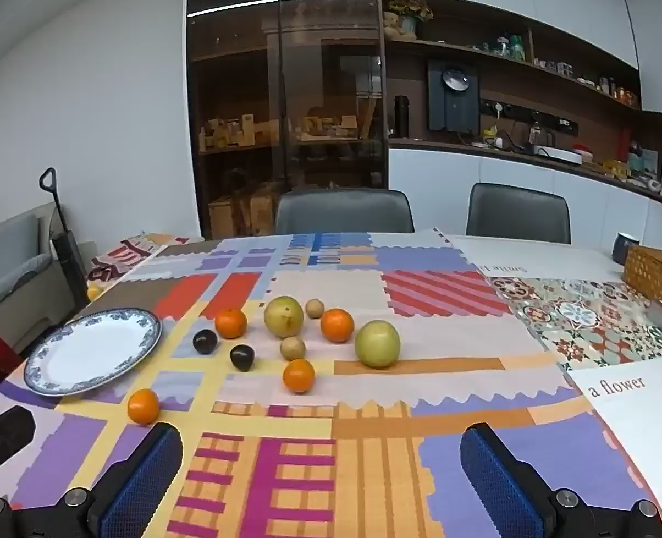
### Using depth, how far is the point at [120, 385] from the point at [75, 388]?
a) 57 millimeters b) 26 millimeters c) 125 millimeters d) 271 millimeters
a

### Using depth, how far is the point at [304, 156] from the point at [571, 177]?
a) 427 millimeters b) 1235 millimeters c) 726 millimeters
b

### Using depth, how far is the point at [304, 80] from the point at [257, 278]?
a) 1155 millimeters b) 1868 millimeters
a

### Which is nearest the camera out of the point at [571, 177] and the point at [426, 349]?
a) the point at [571, 177] b) the point at [426, 349]
b

### Depth to the point at [304, 80], please.
a) 960 millimeters b) 1356 millimeters
b

